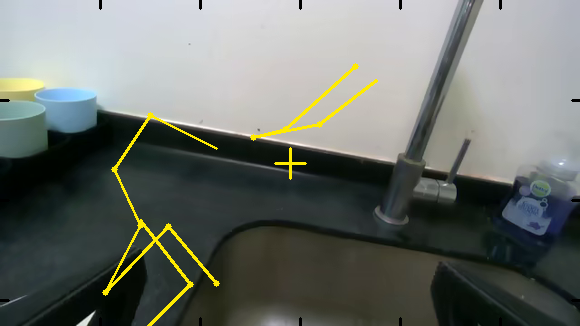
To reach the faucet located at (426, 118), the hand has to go right.
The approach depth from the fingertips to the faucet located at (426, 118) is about 27.7 centimeters.
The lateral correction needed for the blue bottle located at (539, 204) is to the right.
